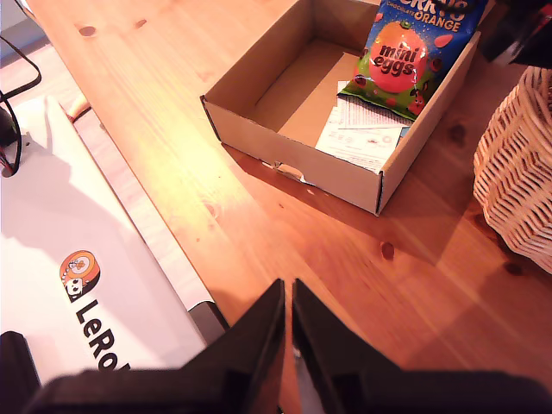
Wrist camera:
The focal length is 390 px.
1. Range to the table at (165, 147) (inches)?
Approx. 17.6 in
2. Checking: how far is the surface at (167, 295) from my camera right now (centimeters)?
Approx. 34.7 cm
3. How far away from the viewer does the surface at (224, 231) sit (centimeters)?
Approx. 38.1 cm
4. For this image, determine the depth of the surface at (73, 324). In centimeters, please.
Approx. 33.4 cm
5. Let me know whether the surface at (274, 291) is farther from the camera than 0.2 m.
No
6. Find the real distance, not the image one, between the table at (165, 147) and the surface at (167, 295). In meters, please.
Approx. 0.181 m
